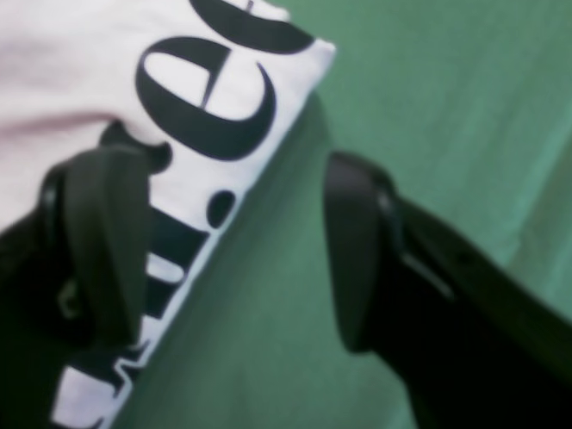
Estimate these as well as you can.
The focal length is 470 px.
- please estimate depth for the spot at pixel column 434, row 80
I need it in centimetres.
- About 24 centimetres.
- Which object has the greater depth, the spot at pixel column 363, row 233 or the spot at pixel column 313, row 208?
- The spot at pixel column 313, row 208.
- Which has more distance from the camera: the spot at pixel column 532, row 279 or the spot at pixel column 209, row 307?
- The spot at pixel column 532, row 279.
- distance camera the spot at pixel column 282, row 406
I need it in centimetres.
- About 21 centimetres.
- Determine the distance from the spot at pixel column 301, row 145 to the spot at pixel column 209, row 307. I need it in centimetres.
- About 8 centimetres.
- What is the depth value of the spot at pixel column 301, row 145? I need it in centimetres.
- About 22 centimetres.
